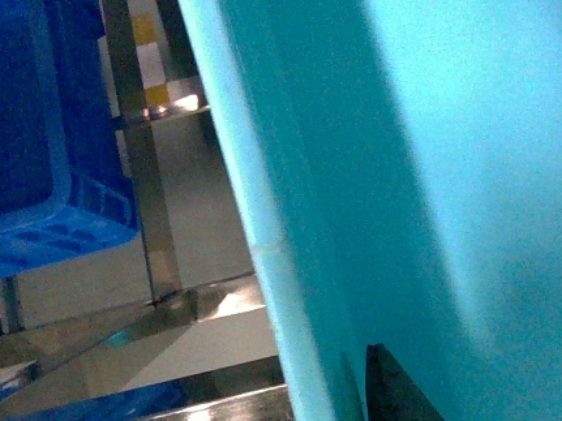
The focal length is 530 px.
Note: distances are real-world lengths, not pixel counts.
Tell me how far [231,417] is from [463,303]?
0.07m

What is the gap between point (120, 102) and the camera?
2.029 feet

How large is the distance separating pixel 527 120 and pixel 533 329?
0.06 m

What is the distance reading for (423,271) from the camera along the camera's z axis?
14.4 cm

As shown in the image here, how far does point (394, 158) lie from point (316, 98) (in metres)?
0.03

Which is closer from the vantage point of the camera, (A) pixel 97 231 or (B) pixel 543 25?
(B) pixel 543 25

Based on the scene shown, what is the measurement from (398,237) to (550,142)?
0.05 metres

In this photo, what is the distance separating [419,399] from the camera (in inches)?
3.13

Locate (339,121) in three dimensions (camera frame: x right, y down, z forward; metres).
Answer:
(0.016, -0.025, 0.150)

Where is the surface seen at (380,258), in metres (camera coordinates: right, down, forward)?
(0.027, 0.013, 0.145)

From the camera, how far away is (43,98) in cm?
48.2

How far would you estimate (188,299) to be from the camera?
0.59m

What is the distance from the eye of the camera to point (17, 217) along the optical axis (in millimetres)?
446

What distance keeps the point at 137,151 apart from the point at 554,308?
531 mm

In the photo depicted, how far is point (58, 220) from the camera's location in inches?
18.07

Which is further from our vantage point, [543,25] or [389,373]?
[543,25]

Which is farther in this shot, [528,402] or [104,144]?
[104,144]

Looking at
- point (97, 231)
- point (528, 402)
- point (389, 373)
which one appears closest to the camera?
point (389, 373)

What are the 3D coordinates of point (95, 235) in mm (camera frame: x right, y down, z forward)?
(-181, 25, 534)

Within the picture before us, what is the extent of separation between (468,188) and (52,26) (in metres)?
0.47

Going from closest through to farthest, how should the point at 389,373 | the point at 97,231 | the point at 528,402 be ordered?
the point at 389,373 < the point at 528,402 < the point at 97,231

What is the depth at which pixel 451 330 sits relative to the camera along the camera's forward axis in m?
0.14

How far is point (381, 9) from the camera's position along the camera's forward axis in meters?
0.16
